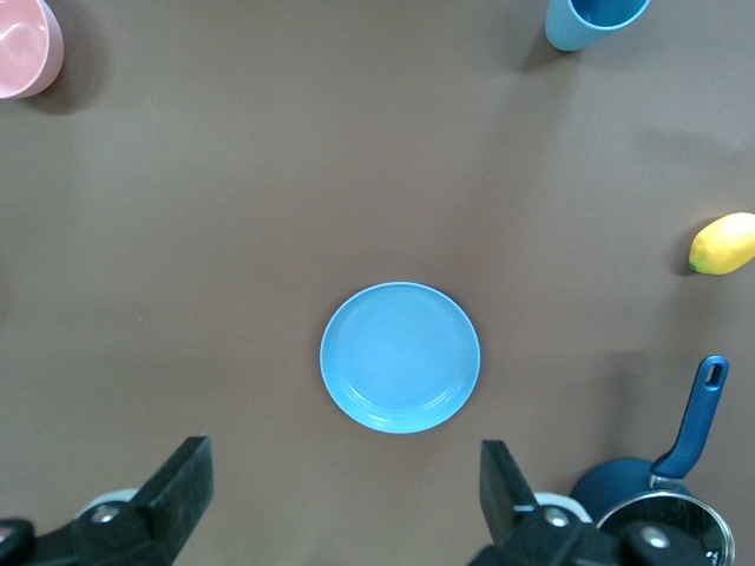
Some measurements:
**how far do the fingers have to go forward to get to the blue plate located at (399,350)
Give it in cm. A rough figure will do. Spell it out.**
Forty-one centimetres

**Should the end effector go left or right so it's aligned with the blue plate?**
Right

